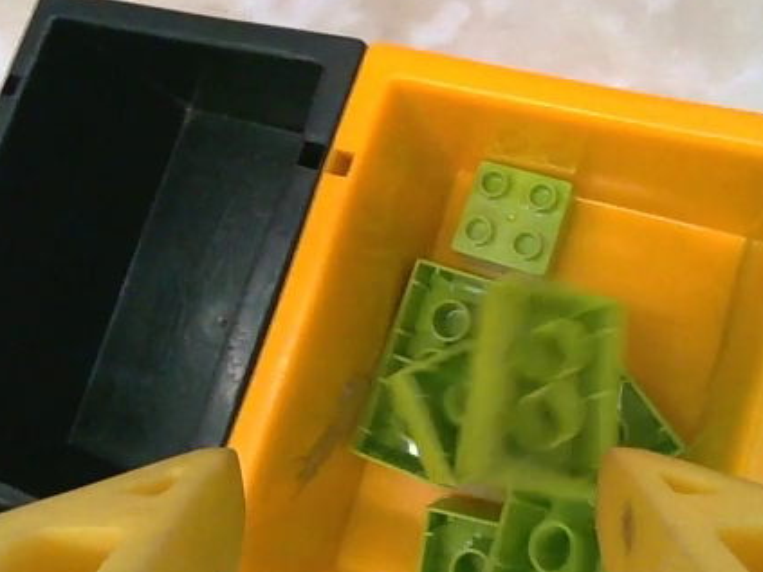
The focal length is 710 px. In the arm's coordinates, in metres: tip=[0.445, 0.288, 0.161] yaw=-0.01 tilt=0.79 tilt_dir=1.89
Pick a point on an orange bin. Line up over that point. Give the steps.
Orange bin: at (706, 222)
Spot straight below the gripper: (534, 454)
Offset right in the picture: about 0.051 m
Offset up in the picture: about 0.069 m
Picture right, in the arm's axes = (cos(yaw), sin(yaw)) = (cos(-0.01), sin(-0.01)) = (1.000, -0.010)
Picture up, in the arm's axes = (-sin(yaw), cos(yaw)) = (0.010, 1.000)
Move = offset right * picture right + offset up * picture up = 0.051 * (1.000, -0.010) + 0.069 * (0.010, 1.000) = (0.052, 0.068) m
Goal = tip + move = (0.445, 0.288) + (0.052, 0.068) = (0.497, 0.356) m
Length of the move = sqrt(0.052^2 + 0.068^2) = 0.086 m
Lined up to begin with (within 0.02 m)? 0.086 >= 0.02, so no
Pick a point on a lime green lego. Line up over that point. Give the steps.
Lime green lego: at (516, 208)
Spot straight below the gripper: (534, 454)
Offset right in the picture: about -0.006 m
Offset up in the picture: about 0.075 m
Picture right, in the arm's axes = (cos(yaw), sin(yaw)) = (cos(-0.01), sin(-0.01)) = (1.000, -0.010)
Picture up, in the arm's axes = (-sin(yaw), cos(yaw)) = (0.010, 1.000)
Move = offset right * picture right + offset up * picture up = -0.006 * (1.000, -0.010) + 0.075 * (0.010, 1.000) = (-0.005, 0.075) m
Goal = tip + move = (0.445, 0.288) + (-0.005, 0.075) = (0.440, 0.363) m
Length of the move = sqrt((-0.005)^2 + 0.075^2) = 0.075 m
Lined up to begin with (within 0.02 m)? 0.075 >= 0.02, so no
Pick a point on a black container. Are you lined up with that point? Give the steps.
Black container: at (83, 327)
Spot straight below the gripper: (534, 454)
Offset right in the picture: about -0.175 m
Offset up in the picture: about 0.043 m
Picture right, in the arm's axes = (cos(yaw), sin(yaw)) = (cos(-0.01), sin(-0.01)) = (1.000, -0.010)
Picture up, in the arm's axes = (-sin(yaw), cos(yaw)) = (0.010, 1.000)
Move = offset right * picture right + offset up * picture up = -0.175 * (1.000, -0.010) + 0.043 * (0.010, 1.000) = (-0.175, 0.045) m
Goal = tip + move = (0.445, 0.288) + (-0.175, 0.045) = (0.270, 0.333) m
Length of the move = sqrt((-0.175)^2 + 0.045^2) = 0.181 m
Lined up (within 0.02 m)? 0.181 >= 0.02, so no
